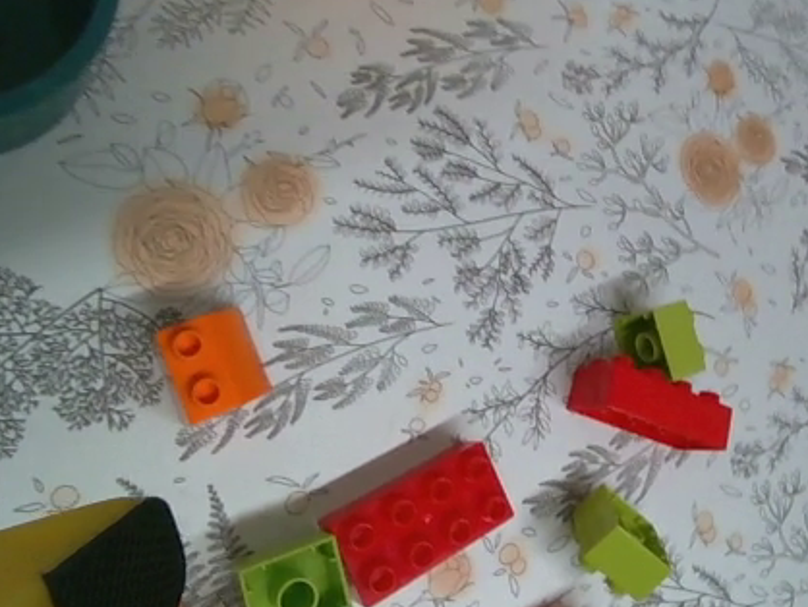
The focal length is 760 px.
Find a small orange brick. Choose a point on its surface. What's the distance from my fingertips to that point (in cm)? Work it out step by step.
Where the fingertips would meet: at (527, 530), depth ≈ 9.4 cm
Small orange brick: at (211, 362), depth ≈ 23.9 cm
Forward = object depth - fingertip depth = 23.9 - 9.4 = 14.5 cm
Right of the fingertips ≈ -9.8 cm
Down from the fingertips ≈ 0.0 cm
Straight-line distance = √(forward² + right² + down²) = √(14.5² + (-9.8)² + 0.0²) = 17.5 cm
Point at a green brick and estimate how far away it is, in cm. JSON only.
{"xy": [296, 594], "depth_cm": 24.4}
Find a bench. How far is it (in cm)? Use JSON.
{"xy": [526, 176], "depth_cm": 34.2}
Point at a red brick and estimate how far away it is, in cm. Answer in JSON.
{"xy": [420, 517], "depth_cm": 26.8}
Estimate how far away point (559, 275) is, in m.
0.339
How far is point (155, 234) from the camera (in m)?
0.266
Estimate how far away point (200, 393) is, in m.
0.236
